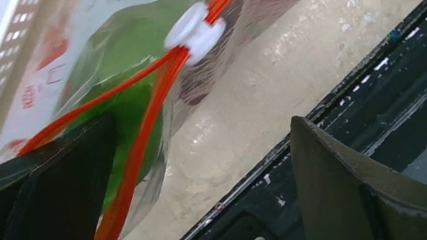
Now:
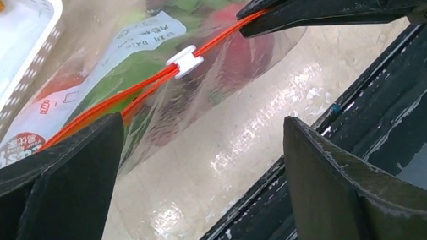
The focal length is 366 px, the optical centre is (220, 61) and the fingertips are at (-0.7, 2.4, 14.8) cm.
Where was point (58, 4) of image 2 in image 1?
out of view
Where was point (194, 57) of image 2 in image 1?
[210, 27]
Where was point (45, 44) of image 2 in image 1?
out of view
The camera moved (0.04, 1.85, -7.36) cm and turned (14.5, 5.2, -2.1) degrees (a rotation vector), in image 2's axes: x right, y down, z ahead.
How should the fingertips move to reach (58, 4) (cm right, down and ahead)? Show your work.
Match in image 1: out of view, so can't triangulate
Depth by eye ≈ 31.1 cm
Right of the camera = (x − centre x) × depth ÷ focal length = (58 − 220) × 31.1 ÷ 366 = -13.8 cm
Down from the camera = (y − centre y) × depth ÷ focal length = (4 − 61) × 31.1 ÷ 366 = -4.8 cm
Offset = (right, down, depth) − fingertips = (-13.8, -4.8, 31.1) − (-0.7, 2.4, 14.8) = (-13.1, -7.2, 16.3) cm
Between the fingers? no
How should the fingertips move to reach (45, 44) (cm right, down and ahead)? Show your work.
Match in image 1: out of view, so can't triangulate
Depth by eye ≈ 33.5 cm
Right of the camera = (x − centre x) × depth ÷ focal length = (45 − 220) × 33.5 ÷ 366 = -16.0 cm
Down from the camera = (y − centre y) × depth ÷ focal length = (44 − 61) × 33.5 ÷ 366 = -1.6 cm
Offset = (right, down, depth) − fingertips = (-16.0, -1.6, 33.5) − (-0.7, 2.4, 14.8) = (-15.3, -4.0, 18.7) cm
Between the fingers? no
